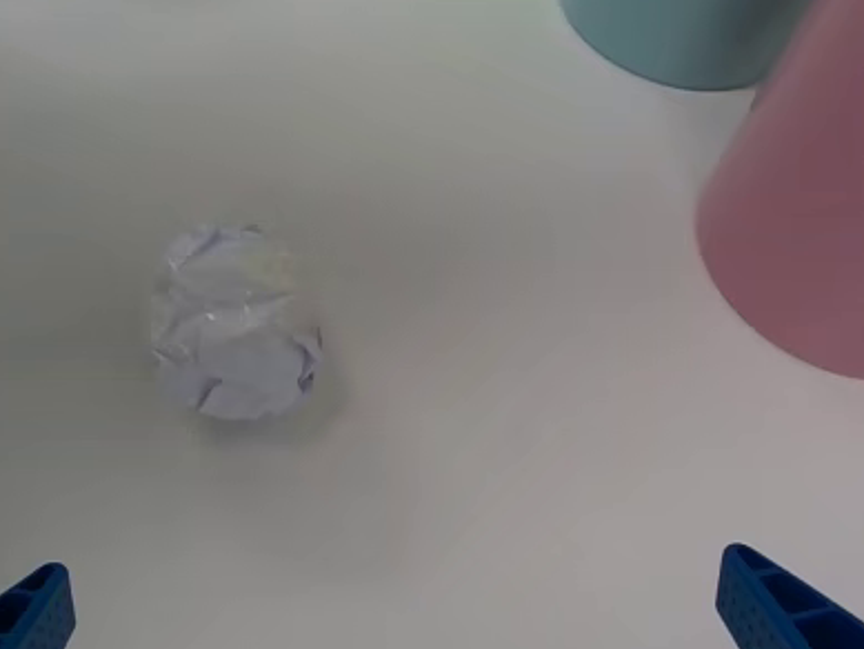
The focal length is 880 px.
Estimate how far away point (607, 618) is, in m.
0.349
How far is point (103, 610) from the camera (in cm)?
33.2
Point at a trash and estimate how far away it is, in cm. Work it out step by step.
Position in the image: (227, 323)
Edge pixels: (236, 230), (236, 418)
Span in pixels = 418 - 230 = 188 px
True span ~ 7.5 cm
Depth = focal length * true span / span in pixels = 880 * 7.5 / 188 = 35.1 cm
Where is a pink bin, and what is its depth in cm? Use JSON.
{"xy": [822, 221], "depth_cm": 36.7}
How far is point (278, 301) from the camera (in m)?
0.330
